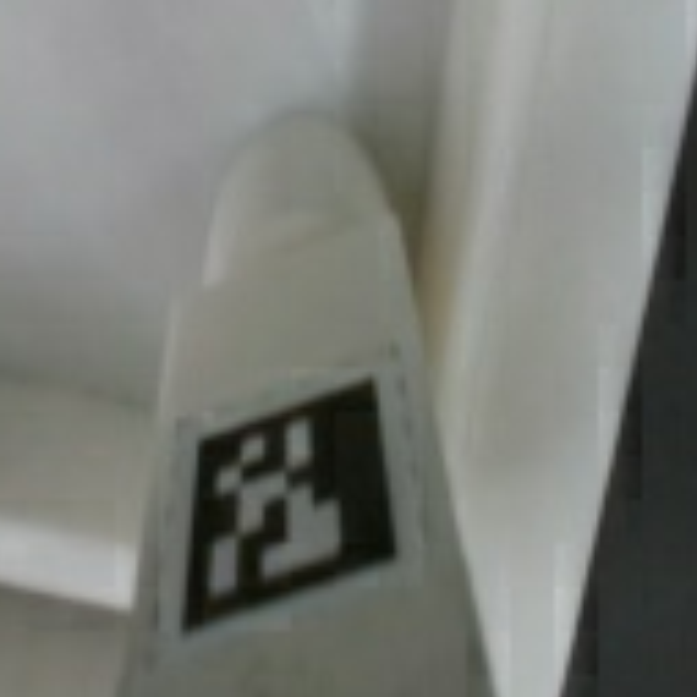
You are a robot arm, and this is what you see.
**Question:** i need the depth for the white tapered leg block @ (293, 469)
Measure in centimeters. Tell me briefly.
**Answer:** Its depth is about 8.8 centimetres.

**Question:** i need the depth for pixel (222, 233)
Measure in centimeters. Tell me briefly.
**Answer:** Its depth is about 13.9 centimetres.

**Question:** i need the depth for pixel (321, 524)
Measure in centimeters. Tell me briefly.
**Answer:** Its depth is about 8.2 centimetres.

**Question:** i need the depth for pixel (326, 672)
Measure in centimeters. Tell me briefly.
**Answer:** Its depth is about 7.1 centimetres.

**Question:** i need the depth for pixel (524, 13)
Measure in centimeters. Tell me briefly.
**Answer:** Its depth is about 11.6 centimetres.

**Question:** i need the depth for pixel (540, 381)
Measure in centimeters. Tell me briefly.
**Answer:** Its depth is about 13.0 centimetres.

**Question:** How far back from the lens is pixel (30, 139)? Measure in centimeters. Tell me briefly.
**Answer:** It's about 14.5 centimetres away.

**Question:** Please determine how far apart pixel (524, 13) and pixel (222, 233) are. Measure in centimeters. Tell me briefly.
**Answer:** About 5.1 centimetres, straight-line.

